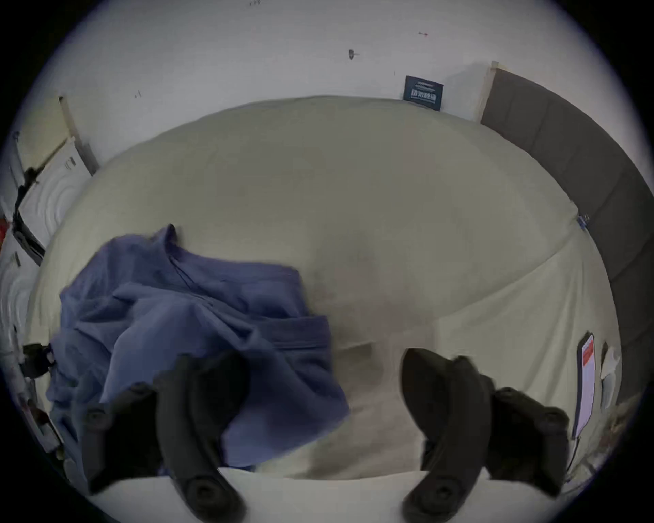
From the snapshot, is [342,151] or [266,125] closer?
[342,151]

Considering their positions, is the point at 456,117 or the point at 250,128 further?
the point at 456,117

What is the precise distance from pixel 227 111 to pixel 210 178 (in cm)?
52.5

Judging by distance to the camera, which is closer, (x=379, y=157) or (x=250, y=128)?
(x=379, y=157)

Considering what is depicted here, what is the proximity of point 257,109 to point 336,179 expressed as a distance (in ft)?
1.519

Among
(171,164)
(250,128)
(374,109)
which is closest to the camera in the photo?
(171,164)

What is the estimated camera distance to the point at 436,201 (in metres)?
0.174

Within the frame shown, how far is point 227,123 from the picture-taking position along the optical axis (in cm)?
35.6

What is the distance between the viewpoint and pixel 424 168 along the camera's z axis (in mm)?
210

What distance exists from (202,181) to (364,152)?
0.212 meters

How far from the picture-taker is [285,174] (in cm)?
19.4

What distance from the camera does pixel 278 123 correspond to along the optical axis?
0.309 metres

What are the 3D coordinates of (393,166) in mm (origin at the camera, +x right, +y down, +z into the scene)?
(80, -116, 208)

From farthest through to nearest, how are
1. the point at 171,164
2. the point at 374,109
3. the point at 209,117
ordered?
1. the point at 209,117
2. the point at 374,109
3. the point at 171,164

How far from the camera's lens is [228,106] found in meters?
0.528

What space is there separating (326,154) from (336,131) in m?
0.096

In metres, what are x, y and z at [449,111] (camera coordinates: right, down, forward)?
(0.528, -0.648, 0.552)

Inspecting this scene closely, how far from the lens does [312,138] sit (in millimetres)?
252

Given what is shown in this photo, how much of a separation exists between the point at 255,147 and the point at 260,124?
13.6 centimetres

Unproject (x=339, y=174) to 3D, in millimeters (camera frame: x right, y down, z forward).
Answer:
(13, -94, 194)

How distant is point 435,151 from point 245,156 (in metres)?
0.289

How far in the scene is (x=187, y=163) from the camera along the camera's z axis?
23.7cm

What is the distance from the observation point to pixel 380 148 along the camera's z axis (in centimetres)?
23.5
